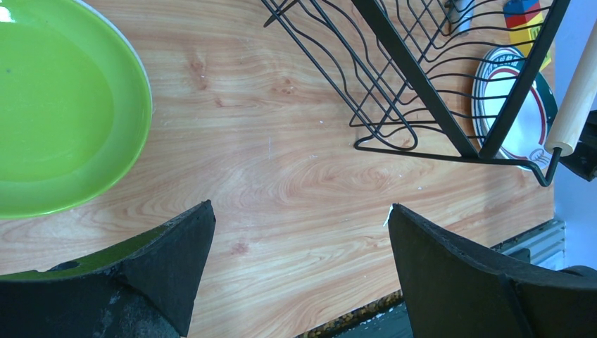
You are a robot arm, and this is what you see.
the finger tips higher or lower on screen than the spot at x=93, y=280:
Higher.
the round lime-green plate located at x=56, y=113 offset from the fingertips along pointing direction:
8.6 cm.
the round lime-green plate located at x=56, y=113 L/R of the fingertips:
Left.
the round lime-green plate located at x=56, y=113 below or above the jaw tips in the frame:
Above.
